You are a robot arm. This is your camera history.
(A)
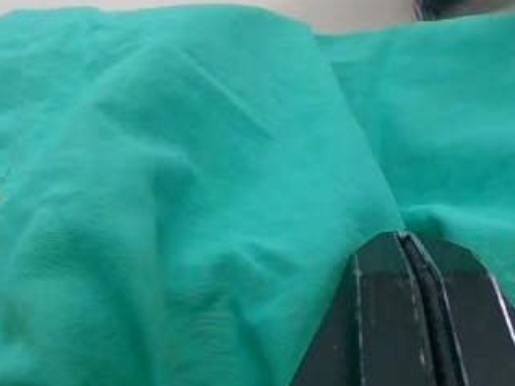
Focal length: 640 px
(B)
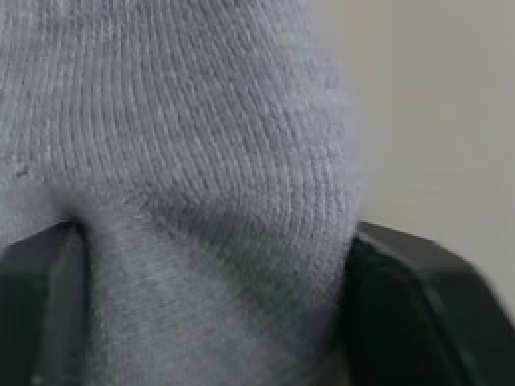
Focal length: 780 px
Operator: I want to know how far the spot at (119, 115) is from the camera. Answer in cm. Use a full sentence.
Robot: The z-distance from the camera to the spot at (119, 115) is 9.5 cm.
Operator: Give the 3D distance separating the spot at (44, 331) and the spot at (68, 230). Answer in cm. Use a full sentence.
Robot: In the real scene, the spot at (44, 331) and the spot at (68, 230) are separated by 2.2 cm, point to point.
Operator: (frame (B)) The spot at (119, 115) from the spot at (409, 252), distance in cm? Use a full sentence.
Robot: Measured in 3D, the distance from the spot at (119, 115) to the spot at (409, 252) is 3.8 cm.
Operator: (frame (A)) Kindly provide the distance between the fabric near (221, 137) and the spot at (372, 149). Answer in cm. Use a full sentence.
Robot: In the real scene, the fabric near (221, 137) and the spot at (372, 149) are separated by 3.2 cm, point to point.
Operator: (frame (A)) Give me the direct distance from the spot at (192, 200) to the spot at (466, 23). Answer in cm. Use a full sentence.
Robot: The spot at (192, 200) and the spot at (466, 23) sit about 8.5 cm from each other.
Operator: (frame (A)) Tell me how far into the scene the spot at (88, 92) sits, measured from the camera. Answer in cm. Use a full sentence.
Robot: In camera coordinates, the spot at (88, 92) has a depth of 12.7 cm.
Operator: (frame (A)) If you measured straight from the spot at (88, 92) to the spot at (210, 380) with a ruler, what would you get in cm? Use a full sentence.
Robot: The real-world distance between the spot at (88, 92) and the spot at (210, 380) is approximately 6.5 cm.
